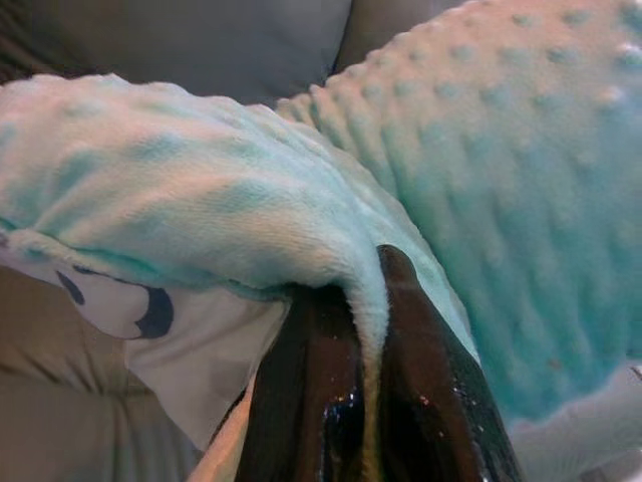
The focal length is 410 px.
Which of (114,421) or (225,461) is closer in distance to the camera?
(225,461)

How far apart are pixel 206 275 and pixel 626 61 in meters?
0.13

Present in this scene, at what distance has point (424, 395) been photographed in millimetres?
57

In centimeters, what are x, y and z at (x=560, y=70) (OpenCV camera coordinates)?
(6.9, -5.0, 11.8)

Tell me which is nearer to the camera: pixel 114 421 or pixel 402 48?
pixel 402 48

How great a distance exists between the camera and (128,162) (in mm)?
78

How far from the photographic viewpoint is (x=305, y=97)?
17.8 cm

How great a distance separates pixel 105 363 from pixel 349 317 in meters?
0.51

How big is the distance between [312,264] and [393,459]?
0.03m

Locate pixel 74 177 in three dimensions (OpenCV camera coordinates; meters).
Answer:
(-0.051, -0.013, 0.082)

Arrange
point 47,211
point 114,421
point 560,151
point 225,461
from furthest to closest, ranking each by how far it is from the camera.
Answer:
point 114,421 → point 560,151 → point 47,211 → point 225,461

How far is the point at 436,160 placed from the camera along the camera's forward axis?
12.9cm

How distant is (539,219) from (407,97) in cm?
6.0

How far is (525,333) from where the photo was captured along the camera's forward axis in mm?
126

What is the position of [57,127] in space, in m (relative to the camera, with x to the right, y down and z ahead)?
(-0.058, -0.025, 0.088)

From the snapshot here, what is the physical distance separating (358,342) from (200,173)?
41mm

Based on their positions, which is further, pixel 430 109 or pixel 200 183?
pixel 430 109

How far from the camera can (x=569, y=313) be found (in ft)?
0.40

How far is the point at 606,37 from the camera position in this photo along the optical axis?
116 mm

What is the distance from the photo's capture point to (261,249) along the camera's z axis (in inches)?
2.68

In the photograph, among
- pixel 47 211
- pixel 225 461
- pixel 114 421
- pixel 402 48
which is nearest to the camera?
pixel 225 461

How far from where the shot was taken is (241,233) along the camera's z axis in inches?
2.72
